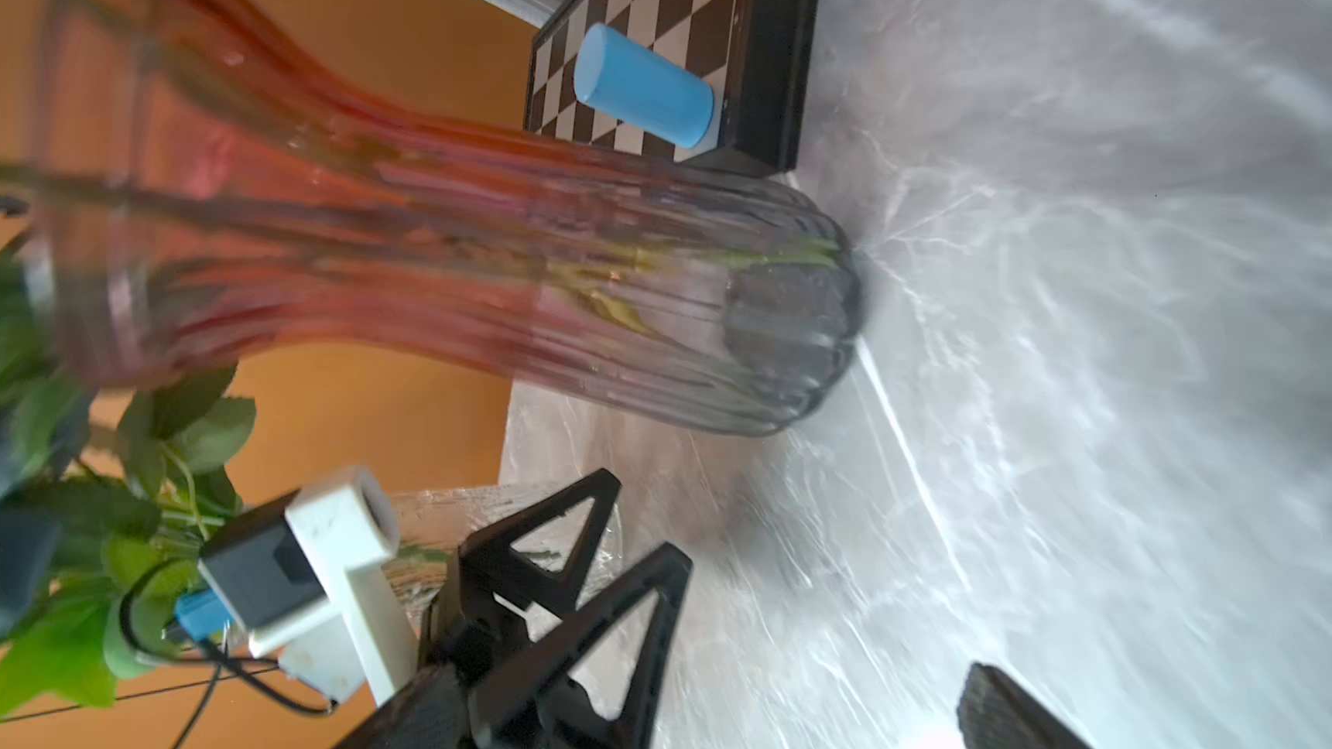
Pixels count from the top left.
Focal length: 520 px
1. Please, the length of the blue cylinder? Reply in plain English.
Roughly 6.2 centimeters.
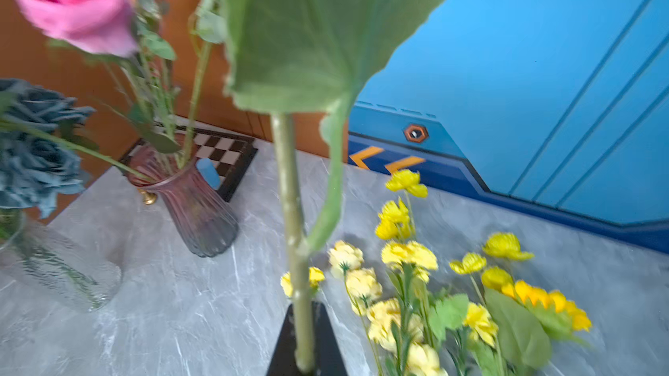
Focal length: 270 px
2. Please, the length of the textured vase @ 46,261? Reply in plain English.
Roughly 19.0 centimeters.
